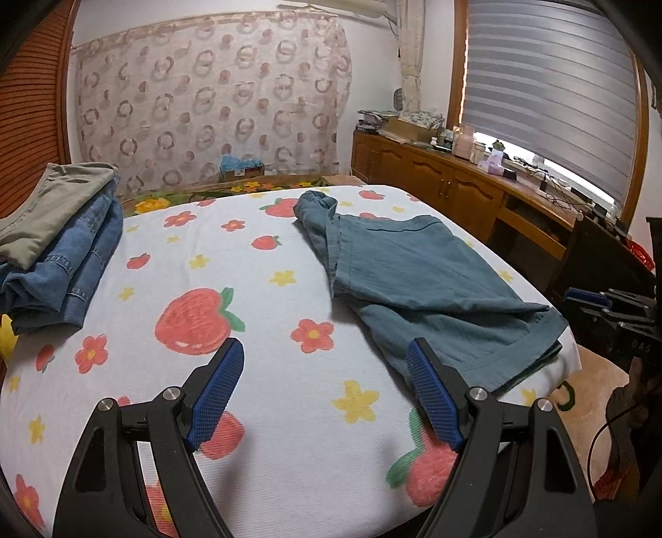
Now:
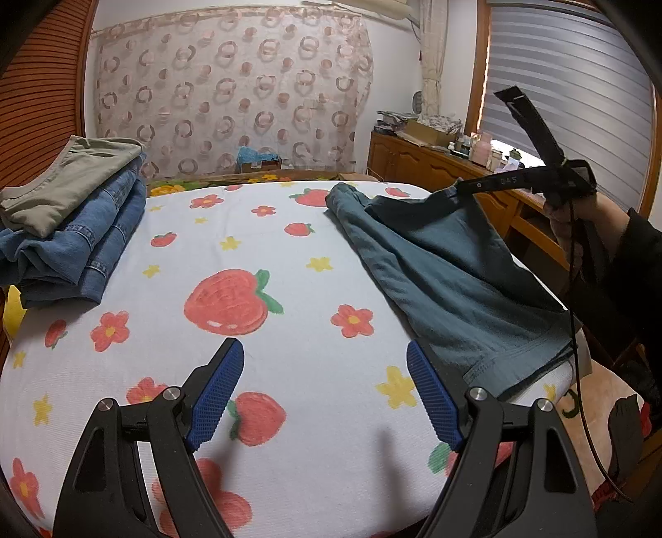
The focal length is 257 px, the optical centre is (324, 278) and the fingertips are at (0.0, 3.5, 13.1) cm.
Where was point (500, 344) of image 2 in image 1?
[470, 352]
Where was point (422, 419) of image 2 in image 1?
[380, 434]
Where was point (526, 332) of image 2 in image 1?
[502, 337]
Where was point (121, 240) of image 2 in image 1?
[98, 264]
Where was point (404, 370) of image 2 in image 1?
[364, 382]
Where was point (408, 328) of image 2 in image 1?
[370, 341]
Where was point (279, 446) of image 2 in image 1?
[237, 459]
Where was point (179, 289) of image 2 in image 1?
[151, 311]
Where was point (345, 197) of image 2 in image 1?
[311, 206]
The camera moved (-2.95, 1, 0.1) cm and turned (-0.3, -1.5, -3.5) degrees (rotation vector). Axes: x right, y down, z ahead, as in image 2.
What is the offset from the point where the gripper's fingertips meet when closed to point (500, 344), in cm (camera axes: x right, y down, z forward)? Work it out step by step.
In image 1: (470, 352)
Lens distortion: too large to triangulate
Estimated depth ≈ 17.9 cm
Right of the camera ≈ 15.3 cm
Down from the camera ≈ 5.7 cm
Offset = (right, down, depth) - fingertips = (15.3, 5.7, 17.9) - (0.0, 3.5, 13.1) = (15.3, 2.2, 4.8) cm
Between the fingers? no
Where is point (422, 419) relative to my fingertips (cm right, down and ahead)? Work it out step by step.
In image 1: (380, 434)
Lens distortion: too large to triangulate
Estimated depth ≈ 13.7 cm
Right of the camera ≈ 6.3 cm
Down from the camera ≈ 9.0 cm
Offset = (right, down, depth) - fingertips = (6.3, 9.0, 13.7) - (0.0, 3.5, 13.1) = (6.3, 5.5, 0.6) cm
Between the fingers? no
